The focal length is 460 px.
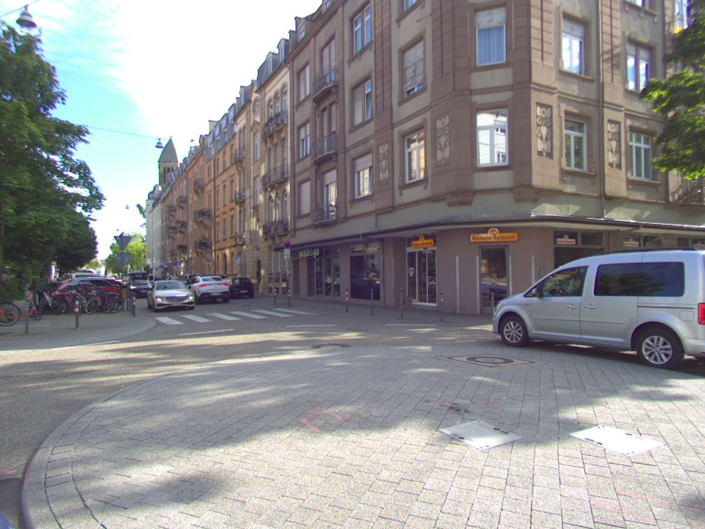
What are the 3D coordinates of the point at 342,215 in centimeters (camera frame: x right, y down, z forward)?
(-55, -247, 2390)

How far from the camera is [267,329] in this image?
41.3ft

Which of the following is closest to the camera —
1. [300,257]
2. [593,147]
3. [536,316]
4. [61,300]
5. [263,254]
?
[536,316]

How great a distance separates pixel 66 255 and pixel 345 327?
78.3 meters

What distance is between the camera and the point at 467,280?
16.4m

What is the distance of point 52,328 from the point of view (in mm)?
13384

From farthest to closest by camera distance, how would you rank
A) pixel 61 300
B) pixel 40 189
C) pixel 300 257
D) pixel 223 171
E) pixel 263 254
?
pixel 223 171, pixel 263 254, pixel 300 257, pixel 61 300, pixel 40 189

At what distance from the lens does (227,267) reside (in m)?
44.9

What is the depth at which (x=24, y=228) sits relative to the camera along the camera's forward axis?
16.4 meters

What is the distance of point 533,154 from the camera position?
1591cm

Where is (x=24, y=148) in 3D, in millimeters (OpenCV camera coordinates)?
(-10096, -3476, 13845)

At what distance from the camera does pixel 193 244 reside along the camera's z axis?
5953 centimetres

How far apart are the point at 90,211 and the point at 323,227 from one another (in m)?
12.2

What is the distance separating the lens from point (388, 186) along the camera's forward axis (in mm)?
20184

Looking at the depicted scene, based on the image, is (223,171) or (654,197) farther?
(223,171)

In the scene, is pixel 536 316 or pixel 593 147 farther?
pixel 593 147

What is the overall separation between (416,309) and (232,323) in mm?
7040

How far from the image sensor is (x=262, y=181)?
35.2 m

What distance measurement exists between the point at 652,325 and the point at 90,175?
16.8 m

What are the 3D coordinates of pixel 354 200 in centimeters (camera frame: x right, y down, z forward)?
(10, -308, 2294)

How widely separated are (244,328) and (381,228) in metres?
7.52

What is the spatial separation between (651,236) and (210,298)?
21573mm

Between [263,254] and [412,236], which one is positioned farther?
[263,254]
